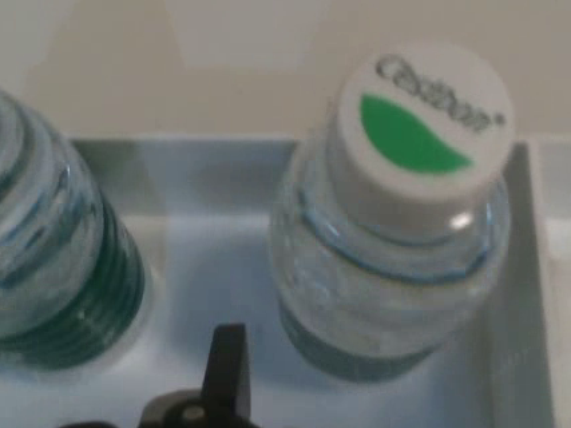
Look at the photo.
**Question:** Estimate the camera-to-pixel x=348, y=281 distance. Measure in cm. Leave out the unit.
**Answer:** 19.3

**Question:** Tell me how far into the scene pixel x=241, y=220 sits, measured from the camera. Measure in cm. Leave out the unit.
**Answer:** 33.3

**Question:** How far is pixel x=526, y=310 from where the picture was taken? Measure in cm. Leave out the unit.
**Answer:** 26.5

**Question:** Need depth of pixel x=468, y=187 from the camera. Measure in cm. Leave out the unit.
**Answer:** 15.0

